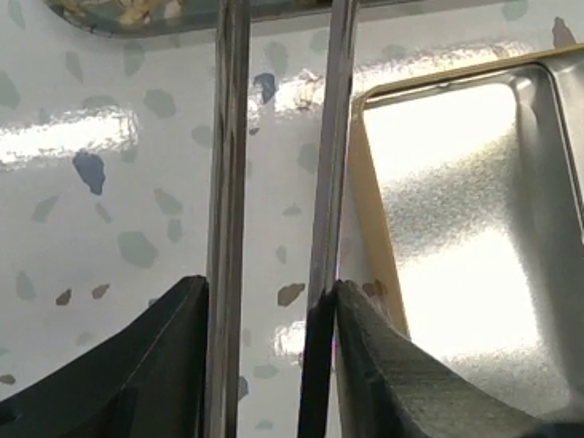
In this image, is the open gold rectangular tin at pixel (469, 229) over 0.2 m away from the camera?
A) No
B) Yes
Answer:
B) Yes
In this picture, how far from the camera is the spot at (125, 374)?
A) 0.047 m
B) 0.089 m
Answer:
B) 0.089 m
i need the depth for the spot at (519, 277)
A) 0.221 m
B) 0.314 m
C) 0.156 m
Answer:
B) 0.314 m
